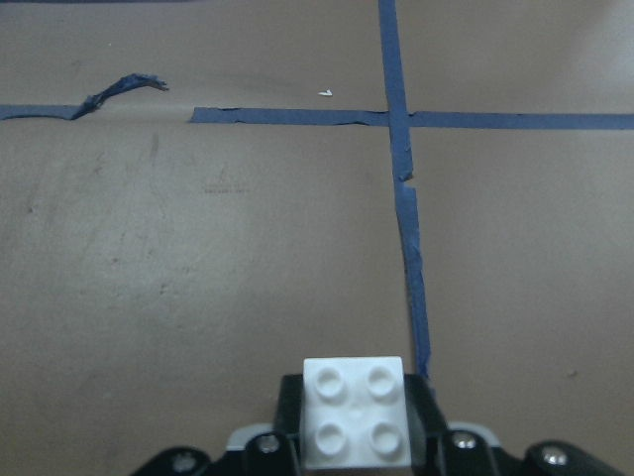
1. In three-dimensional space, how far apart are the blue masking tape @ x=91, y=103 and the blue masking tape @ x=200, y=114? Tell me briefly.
About 5.5 centimeters.
